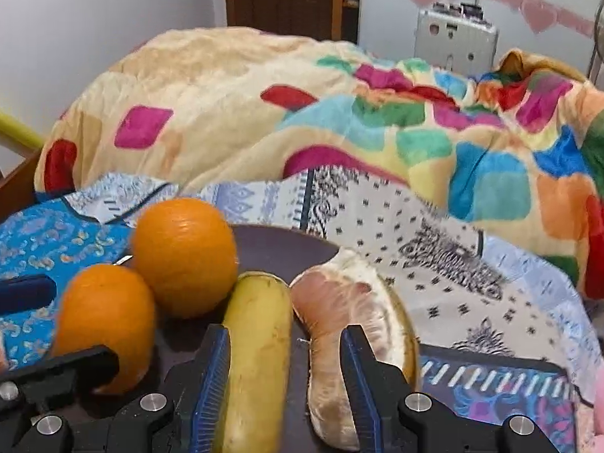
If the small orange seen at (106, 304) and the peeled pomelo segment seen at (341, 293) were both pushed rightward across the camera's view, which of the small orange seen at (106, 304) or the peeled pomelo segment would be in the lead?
the peeled pomelo segment
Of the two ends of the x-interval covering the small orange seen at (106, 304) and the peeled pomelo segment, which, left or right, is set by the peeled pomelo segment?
right
